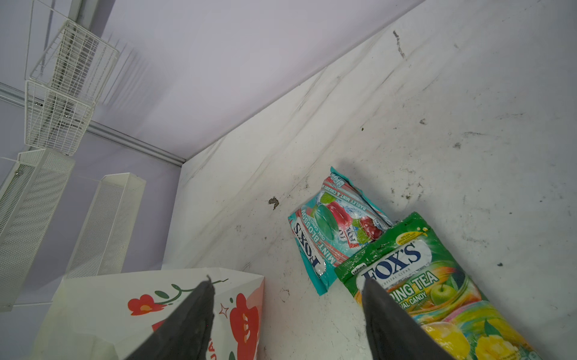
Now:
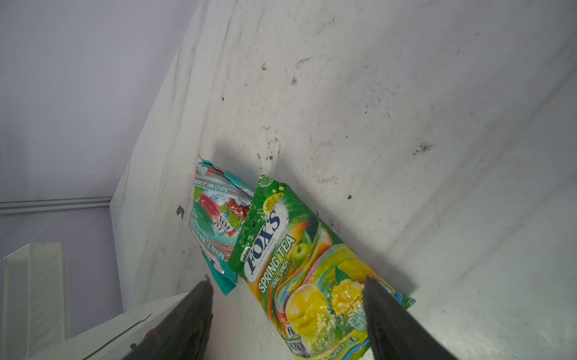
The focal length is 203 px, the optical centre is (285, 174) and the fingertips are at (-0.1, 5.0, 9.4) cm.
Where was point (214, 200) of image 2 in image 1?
[347, 212]
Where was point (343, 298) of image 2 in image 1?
[491, 350]
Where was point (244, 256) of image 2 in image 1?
[357, 270]
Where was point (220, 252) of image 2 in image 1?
[331, 256]
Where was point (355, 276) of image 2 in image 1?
[507, 336]
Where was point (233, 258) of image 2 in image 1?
[342, 267]
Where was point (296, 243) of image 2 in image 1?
[439, 282]
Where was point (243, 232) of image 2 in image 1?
[365, 249]
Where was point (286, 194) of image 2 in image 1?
[430, 236]
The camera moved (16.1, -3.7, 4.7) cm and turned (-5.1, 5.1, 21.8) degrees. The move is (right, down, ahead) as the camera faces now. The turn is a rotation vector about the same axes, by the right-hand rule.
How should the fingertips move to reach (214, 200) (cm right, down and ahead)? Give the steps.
In image 1: (347, 212)
Lens distortion: small
Without the rotation = (347, 212) rotated by (5.1, -5.1, -21.8) degrees = (334, 172)
Disparity in x = 334 − 214 = 120 px
Pixels from centre = 334 − 285 = 49 px
Depth = (focal length × move right − pixels from centre × move ahead) / disparity = (203 × 16.1 − 49 × 4.7) / 120 = (3268.3 − 230.3) / 120 = 3038 / 120 = 25.3 cm
Right of the camera = (x − centre x) × depth / focal length = (214 − 285) × 25.3 / 203 = -8.8 cm
Down from the camera = (y − centre y) × depth / focal length = (200 − 174) × 25.3 / 203 = 3.2 cm
From the fingertips = (right, down, depth) − fingertips = (-8.8, 3.2, 25.3) − (-0.1, 5.0, 9.4) = (-8.7, -1.8, 15.9) cm
Would closing now pinch that exact spot? no
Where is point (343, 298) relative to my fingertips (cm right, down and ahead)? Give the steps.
In image 1: (491, 350)
Lens distortion: small
Without the rotation = (491, 350) rotated by (5.1, -5.1, -21.8) degrees = (488, 236)
Disparity in x = 488 − 343 = 145 px
Pixels from centre = 488 − 285 = 203 px
Depth = (focal length × move right − pixels from centre × move ahead) / disparity = (203 × 16.1 − 203 × 4.7) / 145 = (3268.3 − 954.1) / 145 = 2314.2 / 145 = 16.0 cm
Right of the camera ≈ 4.6 cm
Down from the camera ≈ 9.2 cm
From the fingertips = (right, down, depth) − fingertips = (4.6, 9.2, 16.0) − (-0.1, 5.0, 9.4) = (4.7, 4.2, 6.6) cm
Would closing now pinch that exact spot? no
